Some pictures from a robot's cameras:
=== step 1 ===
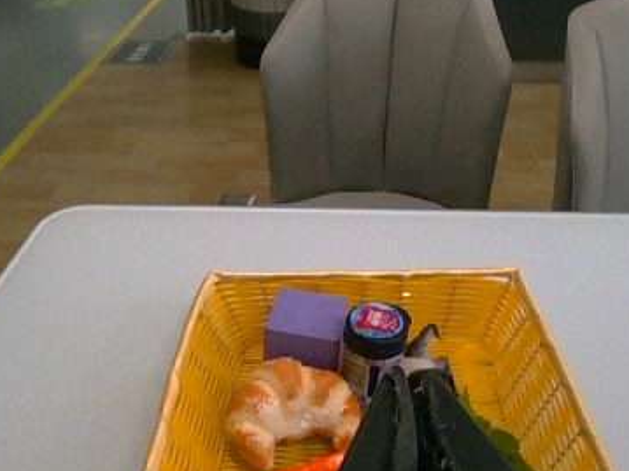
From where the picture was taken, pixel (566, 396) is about 19 inches away.
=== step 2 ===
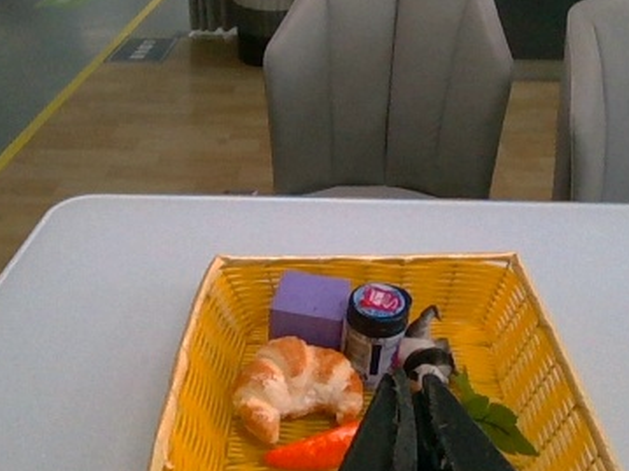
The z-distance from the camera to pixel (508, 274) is 24 inches.
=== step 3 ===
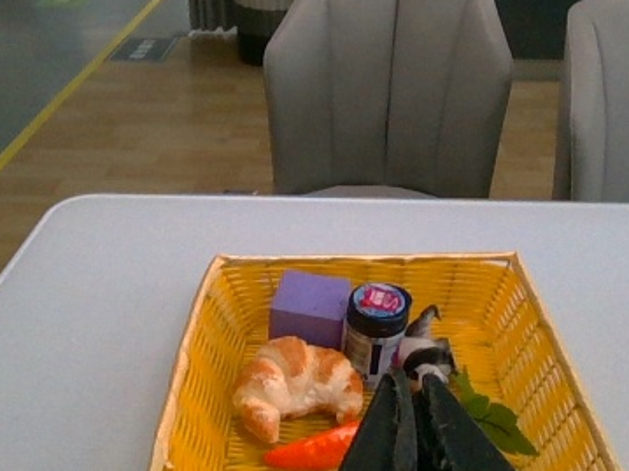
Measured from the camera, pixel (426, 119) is 50 inches away.
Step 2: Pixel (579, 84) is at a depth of 42 inches.
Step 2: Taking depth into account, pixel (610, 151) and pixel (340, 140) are 19 inches apart.
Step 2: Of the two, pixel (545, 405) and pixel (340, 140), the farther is pixel (340, 140).
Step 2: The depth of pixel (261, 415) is 20 inches.
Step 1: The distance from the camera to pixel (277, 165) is 52 inches.
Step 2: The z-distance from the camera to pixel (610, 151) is 44 inches.
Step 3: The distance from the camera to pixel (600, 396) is 22 inches.
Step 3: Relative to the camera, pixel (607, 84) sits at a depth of 43 inches.
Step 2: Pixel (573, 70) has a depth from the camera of 42 inches.
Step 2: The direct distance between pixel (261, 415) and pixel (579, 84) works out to 32 inches.
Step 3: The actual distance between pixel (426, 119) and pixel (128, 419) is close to 34 inches.
